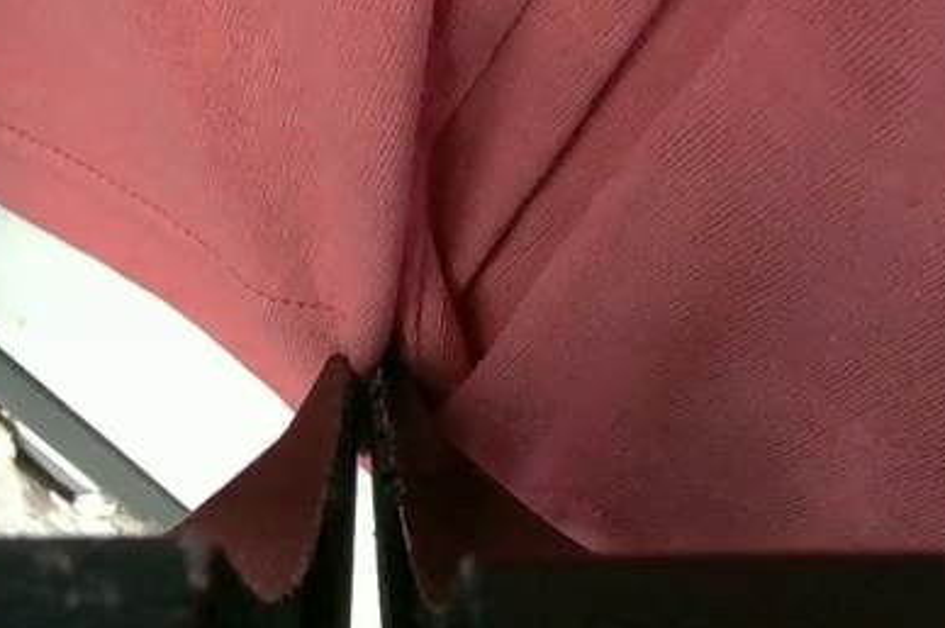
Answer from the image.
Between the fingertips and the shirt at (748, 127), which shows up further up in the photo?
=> The shirt at (748, 127).
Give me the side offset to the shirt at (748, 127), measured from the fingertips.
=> 0.04 m right.
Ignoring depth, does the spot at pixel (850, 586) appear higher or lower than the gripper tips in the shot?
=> Lower.
